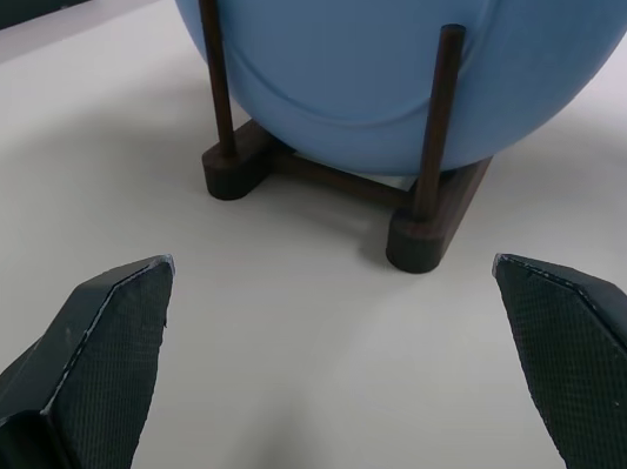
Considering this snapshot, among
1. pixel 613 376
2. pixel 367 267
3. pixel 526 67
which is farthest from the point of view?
pixel 367 267

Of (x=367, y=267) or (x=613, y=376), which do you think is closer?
(x=613, y=376)

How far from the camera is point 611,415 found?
6.8 cm

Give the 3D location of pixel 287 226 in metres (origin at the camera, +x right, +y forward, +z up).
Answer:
(-0.013, 0.226, 0.004)

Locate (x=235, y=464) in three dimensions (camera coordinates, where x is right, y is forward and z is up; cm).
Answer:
(-2.3, 13.7, -6.9)

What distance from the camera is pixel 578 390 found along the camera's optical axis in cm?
7.5

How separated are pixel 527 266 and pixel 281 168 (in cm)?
17.1

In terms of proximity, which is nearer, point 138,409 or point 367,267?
point 138,409

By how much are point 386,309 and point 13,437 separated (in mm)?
150

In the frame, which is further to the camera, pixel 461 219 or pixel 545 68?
pixel 461 219

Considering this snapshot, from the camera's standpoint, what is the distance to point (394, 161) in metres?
0.204

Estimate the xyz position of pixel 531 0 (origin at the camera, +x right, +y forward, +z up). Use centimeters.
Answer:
(6.5, 14.0, 7.0)

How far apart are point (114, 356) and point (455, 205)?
16.5 centimetres

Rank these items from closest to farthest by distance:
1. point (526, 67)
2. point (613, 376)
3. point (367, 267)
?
point (613, 376) → point (526, 67) → point (367, 267)

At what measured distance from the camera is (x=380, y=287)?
0.647 ft

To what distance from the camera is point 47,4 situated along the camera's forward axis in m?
0.484

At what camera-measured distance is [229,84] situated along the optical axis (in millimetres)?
221

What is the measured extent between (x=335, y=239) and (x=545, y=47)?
113mm

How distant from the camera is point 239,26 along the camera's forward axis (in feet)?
0.629

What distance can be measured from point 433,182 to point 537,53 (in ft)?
0.184

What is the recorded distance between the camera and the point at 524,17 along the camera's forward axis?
0.143m

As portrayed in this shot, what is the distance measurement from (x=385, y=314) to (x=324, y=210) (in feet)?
0.228

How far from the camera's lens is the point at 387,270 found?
204 millimetres
